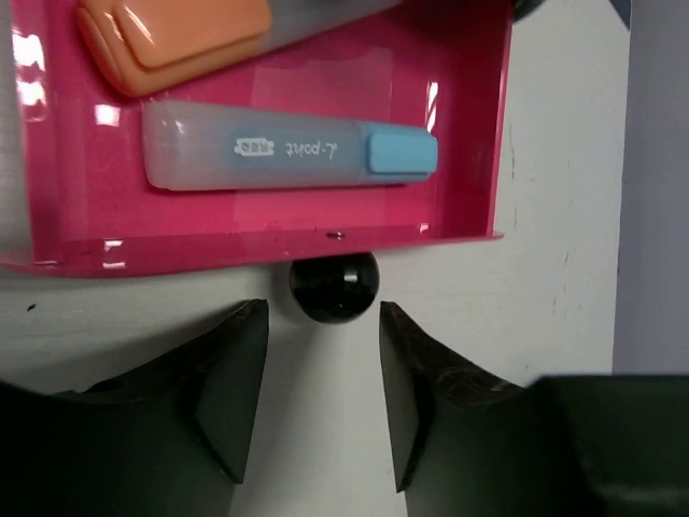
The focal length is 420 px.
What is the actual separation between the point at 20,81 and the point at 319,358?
0.13m

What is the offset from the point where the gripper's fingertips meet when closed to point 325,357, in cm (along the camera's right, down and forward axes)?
(0.1, 2.3, 2.8)

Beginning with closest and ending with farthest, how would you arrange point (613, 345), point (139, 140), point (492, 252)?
point (139, 140)
point (492, 252)
point (613, 345)

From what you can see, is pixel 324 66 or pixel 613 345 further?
pixel 613 345

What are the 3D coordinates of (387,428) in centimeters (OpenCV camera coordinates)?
(2.5, 8.1, 20.7)

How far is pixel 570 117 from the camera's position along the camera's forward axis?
35.6 centimetres

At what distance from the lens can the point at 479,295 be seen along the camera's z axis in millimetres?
263

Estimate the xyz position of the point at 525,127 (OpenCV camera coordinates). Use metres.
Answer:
(0.135, -0.096, 0.299)

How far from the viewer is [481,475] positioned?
0.05 metres

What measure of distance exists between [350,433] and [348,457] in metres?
0.01

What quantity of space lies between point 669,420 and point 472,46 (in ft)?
0.63

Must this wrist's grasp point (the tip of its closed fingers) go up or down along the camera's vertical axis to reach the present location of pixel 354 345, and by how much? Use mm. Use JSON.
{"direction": "down", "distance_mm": 20}

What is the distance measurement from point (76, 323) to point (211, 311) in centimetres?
4.0

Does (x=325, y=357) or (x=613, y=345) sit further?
(x=613, y=345)

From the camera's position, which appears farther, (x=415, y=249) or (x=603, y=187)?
(x=603, y=187)

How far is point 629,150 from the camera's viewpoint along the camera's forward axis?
0.50m

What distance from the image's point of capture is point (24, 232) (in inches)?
4.14

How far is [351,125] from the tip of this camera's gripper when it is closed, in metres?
0.07

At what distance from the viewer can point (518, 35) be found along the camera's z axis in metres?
0.28

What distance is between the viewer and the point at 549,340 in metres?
0.35

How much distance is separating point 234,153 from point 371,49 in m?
0.09

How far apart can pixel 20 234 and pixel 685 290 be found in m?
0.59

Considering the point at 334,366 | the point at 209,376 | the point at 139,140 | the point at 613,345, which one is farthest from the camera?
the point at 613,345

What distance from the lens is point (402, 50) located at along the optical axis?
0.18 meters

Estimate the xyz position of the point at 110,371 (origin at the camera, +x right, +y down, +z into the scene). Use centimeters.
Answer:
(-6.5, 3.1, 12.1)

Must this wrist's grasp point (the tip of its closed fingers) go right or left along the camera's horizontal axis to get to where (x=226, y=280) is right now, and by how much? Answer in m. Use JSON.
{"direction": "left", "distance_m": 0.032}

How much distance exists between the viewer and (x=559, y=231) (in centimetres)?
35.1
